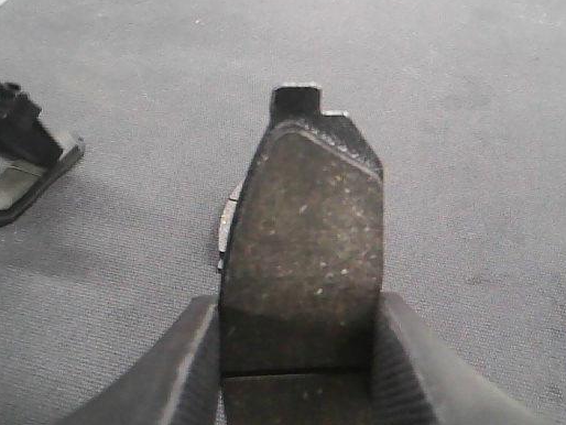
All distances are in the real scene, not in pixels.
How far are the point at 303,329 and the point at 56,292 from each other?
320mm

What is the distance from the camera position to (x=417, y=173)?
0.455 meters

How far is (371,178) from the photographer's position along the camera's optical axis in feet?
0.385

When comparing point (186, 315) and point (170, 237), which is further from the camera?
point (170, 237)

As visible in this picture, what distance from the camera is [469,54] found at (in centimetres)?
57.7

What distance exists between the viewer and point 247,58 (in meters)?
0.584

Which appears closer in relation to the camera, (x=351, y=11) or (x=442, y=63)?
(x=442, y=63)

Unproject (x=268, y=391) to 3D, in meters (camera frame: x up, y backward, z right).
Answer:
(-0.038, -0.119, -0.003)

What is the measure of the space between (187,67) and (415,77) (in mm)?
238

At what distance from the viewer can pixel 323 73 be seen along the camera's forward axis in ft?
1.841

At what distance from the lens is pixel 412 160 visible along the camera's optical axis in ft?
1.527

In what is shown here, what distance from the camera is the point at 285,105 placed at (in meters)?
0.116

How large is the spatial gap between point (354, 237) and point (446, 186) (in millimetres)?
349

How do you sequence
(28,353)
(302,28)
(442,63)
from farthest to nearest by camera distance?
(302,28) → (442,63) → (28,353)

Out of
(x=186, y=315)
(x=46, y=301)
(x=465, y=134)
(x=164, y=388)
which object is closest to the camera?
(x=164, y=388)

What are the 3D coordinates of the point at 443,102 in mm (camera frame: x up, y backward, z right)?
(106, -519, 154)

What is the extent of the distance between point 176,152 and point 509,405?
0.433m

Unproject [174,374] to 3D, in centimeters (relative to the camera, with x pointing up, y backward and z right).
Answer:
(-2.5, -8.7, -1.7)

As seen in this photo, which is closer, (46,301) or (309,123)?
(309,123)

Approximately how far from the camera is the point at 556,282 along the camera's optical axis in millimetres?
377

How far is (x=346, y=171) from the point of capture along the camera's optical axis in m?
0.117

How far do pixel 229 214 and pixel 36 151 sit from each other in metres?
0.161

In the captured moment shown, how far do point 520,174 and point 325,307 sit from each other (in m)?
0.386
